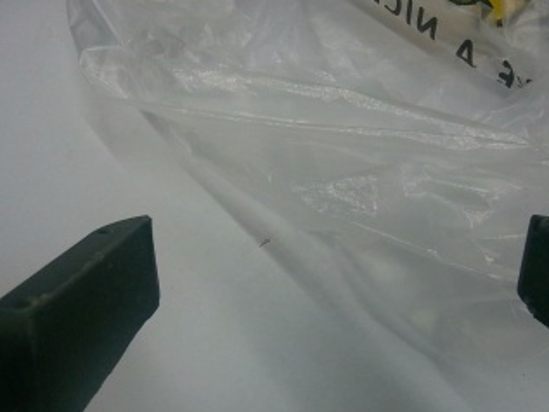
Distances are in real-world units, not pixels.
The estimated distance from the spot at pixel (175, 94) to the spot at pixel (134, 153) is 4.4 cm.
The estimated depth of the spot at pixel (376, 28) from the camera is 21.9 cm.
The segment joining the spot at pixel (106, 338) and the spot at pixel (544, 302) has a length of 9.5 cm.
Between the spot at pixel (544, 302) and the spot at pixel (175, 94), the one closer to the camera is the spot at pixel (544, 302).
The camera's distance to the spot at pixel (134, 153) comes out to 21.5 cm.
